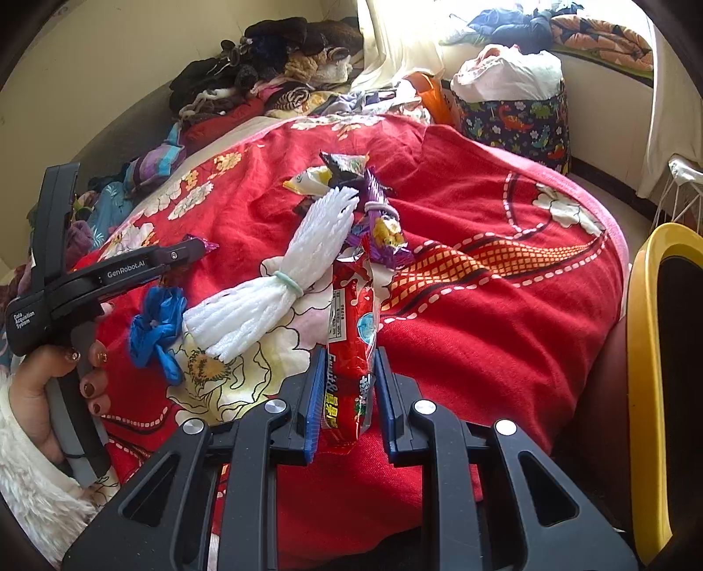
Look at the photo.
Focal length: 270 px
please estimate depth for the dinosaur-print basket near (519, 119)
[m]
around 0.695 meters

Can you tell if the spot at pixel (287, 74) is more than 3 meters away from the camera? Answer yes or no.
no

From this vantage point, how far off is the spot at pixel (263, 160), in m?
around 0.427 meters

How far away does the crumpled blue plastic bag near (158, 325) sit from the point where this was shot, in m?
around 0.166 meters

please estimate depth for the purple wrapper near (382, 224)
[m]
around 0.179 meters

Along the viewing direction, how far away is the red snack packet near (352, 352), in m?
around 0.110 meters

